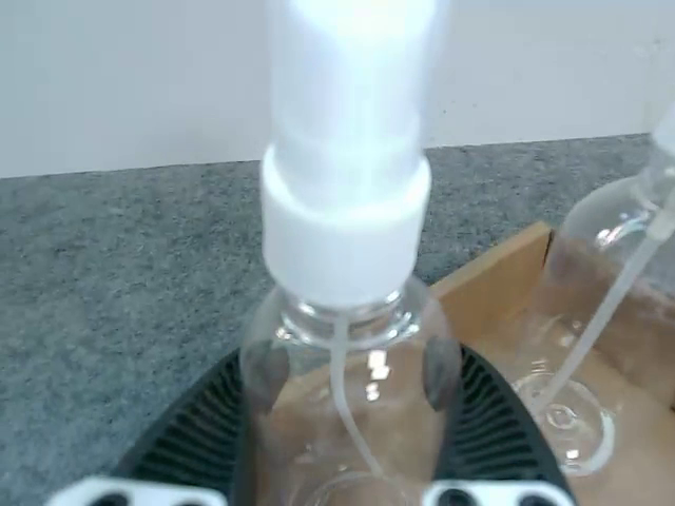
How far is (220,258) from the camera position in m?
0.225

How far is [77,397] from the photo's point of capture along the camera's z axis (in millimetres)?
178

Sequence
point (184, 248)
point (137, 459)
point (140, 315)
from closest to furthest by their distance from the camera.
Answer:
point (137, 459), point (140, 315), point (184, 248)

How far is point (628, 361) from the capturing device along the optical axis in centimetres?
16.1

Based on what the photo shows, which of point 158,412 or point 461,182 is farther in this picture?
point 461,182

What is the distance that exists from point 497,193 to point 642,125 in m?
0.108

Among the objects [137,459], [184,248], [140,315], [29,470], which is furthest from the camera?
[184,248]

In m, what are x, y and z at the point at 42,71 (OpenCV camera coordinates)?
(-0.154, -0.092, 0.239)

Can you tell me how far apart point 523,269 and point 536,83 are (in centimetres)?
13.2

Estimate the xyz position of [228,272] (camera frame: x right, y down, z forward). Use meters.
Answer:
(-0.056, 0.009, 0.218)

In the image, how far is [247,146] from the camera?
274 mm

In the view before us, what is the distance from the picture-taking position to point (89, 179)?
0.273 meters

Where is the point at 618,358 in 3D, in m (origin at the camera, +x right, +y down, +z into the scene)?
(0.092, 0.036, 0.163)

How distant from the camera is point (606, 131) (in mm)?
279

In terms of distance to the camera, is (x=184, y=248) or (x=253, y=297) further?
(x=184, y=248)

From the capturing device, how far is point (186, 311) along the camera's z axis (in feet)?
0.670

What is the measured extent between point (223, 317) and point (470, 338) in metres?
0.101

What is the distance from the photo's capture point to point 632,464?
0.492 feet

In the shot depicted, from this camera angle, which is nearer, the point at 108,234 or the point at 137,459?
the point at 137,459

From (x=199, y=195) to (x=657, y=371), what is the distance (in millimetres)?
220

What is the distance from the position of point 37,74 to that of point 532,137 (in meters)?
0.268

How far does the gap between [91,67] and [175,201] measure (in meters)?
0.077

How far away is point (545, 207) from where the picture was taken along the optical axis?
0.238m
